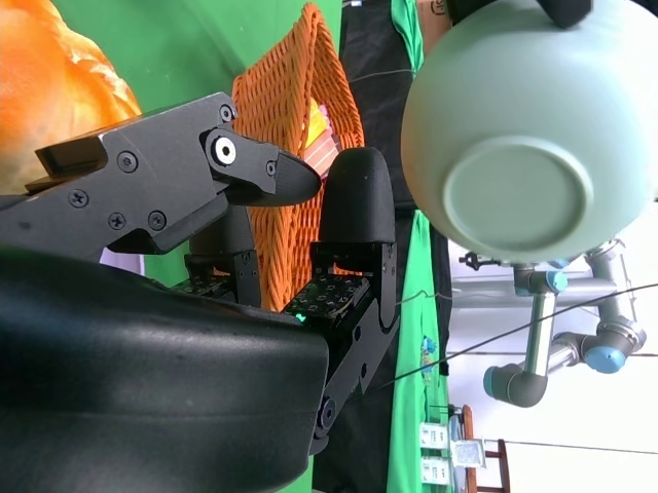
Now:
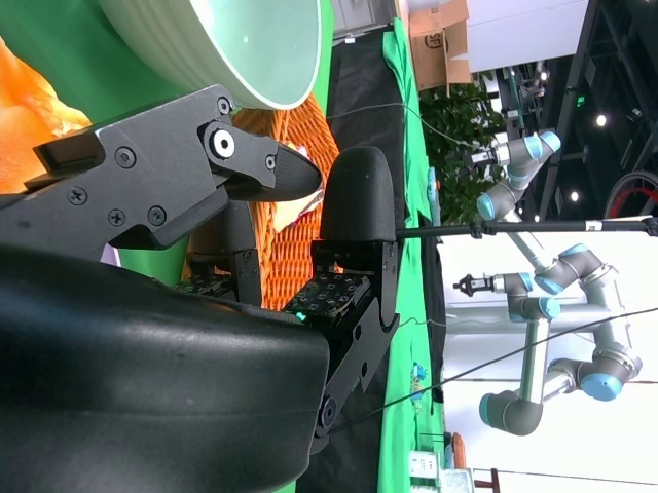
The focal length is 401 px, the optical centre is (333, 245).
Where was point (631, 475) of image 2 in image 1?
[629, 443]
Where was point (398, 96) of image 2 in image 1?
[407, 61]
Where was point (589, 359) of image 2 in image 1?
[593, 333]
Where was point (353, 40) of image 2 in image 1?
[359, 3]
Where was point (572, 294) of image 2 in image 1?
[578, 268]
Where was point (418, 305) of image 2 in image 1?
[427, 278]
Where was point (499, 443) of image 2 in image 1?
[500, 414]
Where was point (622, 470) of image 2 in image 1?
[620, 440]
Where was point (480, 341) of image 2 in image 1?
[484, 315]
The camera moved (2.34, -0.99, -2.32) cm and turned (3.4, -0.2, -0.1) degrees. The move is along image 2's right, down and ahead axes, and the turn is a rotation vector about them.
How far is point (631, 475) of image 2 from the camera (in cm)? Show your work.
Same point in image 1: (629, 443)
Lens distortion: small
With the camera's turn undone = (629, 443) rotated by (-3.4, 0.2, 0.1) degrees = (640, 475)
Disparity in x = 640 - 631 = 9 px, too small to triangulate
Depth by eye ≈ 164.6 cm
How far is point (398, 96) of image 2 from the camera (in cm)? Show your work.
Same point in image 1: (407, 61)
Lens distortion: small
With the camera's turn undone = (407, 61) rotated by (-3.4, 0.2, 0.1) degrees = (407, 89)
Disparity in x = 407 - 398 = 9 px, too small to triangulate
Depth by eye ≈ 118.2 cm
